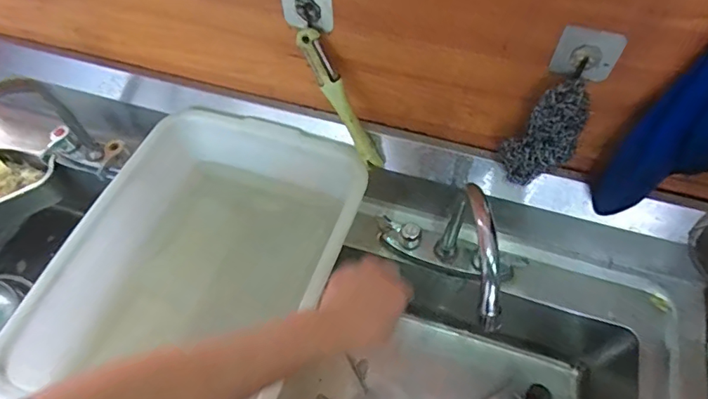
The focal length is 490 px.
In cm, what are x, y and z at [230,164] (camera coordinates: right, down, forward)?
(-17.2, -4.8, 68.5)

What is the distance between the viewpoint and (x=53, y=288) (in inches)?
21.86

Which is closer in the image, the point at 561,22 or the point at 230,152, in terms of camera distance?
the point at 561,22

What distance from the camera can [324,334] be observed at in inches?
17.16

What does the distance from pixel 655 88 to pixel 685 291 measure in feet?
0.999

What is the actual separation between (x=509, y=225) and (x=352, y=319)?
33.0 cm

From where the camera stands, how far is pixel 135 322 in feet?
1.993

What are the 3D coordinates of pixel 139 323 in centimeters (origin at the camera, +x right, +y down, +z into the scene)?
(-26.5, 15.3, 61.0)

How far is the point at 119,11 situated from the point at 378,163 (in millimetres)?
402

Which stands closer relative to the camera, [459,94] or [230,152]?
[459,94]

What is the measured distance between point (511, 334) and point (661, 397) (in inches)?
8.49

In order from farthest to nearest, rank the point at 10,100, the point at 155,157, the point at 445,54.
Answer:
the point at 10,100
the point at 155,157
the point at 445,54

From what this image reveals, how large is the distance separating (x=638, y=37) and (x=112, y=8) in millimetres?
624

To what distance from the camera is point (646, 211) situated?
585mm

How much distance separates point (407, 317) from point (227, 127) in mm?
401

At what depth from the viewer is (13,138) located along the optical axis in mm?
846

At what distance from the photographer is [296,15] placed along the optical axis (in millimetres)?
537

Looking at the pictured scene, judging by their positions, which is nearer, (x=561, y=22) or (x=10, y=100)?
(x=561, y=22)

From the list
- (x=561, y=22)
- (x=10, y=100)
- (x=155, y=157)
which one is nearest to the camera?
(x=561, y=22)

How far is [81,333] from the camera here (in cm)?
57.5

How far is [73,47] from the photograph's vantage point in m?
0.677

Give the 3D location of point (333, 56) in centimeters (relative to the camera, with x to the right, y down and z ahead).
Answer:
(-2.3, -16.4, 56.7)

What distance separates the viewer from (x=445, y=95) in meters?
0.607
